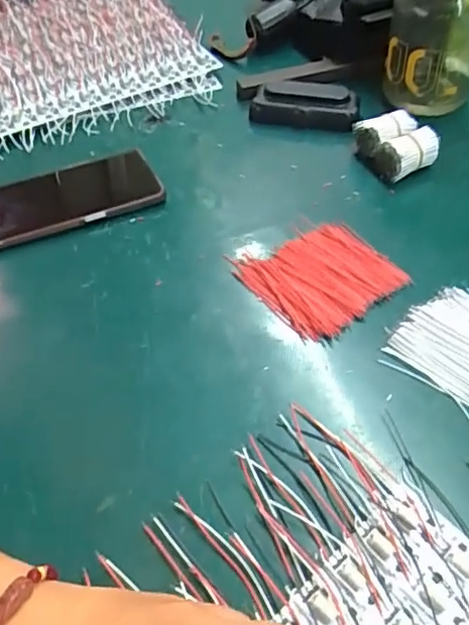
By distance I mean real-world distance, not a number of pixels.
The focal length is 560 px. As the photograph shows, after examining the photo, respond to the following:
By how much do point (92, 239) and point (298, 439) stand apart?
0.793 feet

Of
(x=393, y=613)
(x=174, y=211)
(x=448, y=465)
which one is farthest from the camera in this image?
(x=174, y=211)

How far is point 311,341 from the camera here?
38.9 centimetres

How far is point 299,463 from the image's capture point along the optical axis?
0.33 meters

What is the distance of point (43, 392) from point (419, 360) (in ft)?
0.82

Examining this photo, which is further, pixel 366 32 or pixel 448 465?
pixel 366 32

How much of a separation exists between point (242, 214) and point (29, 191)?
7.34 inches

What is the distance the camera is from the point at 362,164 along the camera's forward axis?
51.6cm

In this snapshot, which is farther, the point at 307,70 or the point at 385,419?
the point at 307,70

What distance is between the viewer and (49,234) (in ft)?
1.51

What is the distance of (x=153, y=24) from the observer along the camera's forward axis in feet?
2.09

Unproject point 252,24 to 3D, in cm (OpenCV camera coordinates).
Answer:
(2.0, -30.8, 60.3)

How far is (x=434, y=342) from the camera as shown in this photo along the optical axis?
1.232 feet

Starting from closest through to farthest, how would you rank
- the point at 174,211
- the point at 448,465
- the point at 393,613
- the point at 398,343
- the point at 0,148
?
the point at 393,613
the point at 448,465
the point at 398,343
the point at 174,211
the point at 0,148

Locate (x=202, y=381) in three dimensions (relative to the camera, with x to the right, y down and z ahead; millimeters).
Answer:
(-21, 46, 373)

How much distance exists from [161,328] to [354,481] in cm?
16.8

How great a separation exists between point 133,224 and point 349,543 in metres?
0.30

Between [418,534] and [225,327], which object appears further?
[225,327]

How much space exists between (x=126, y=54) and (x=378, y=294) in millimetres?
409

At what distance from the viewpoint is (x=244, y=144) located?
53.5 cm

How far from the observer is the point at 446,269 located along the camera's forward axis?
0.43 metres

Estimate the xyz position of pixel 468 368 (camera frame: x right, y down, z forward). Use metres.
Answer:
(0.153, 0.037, 0.361)

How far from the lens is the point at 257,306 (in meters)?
0.41
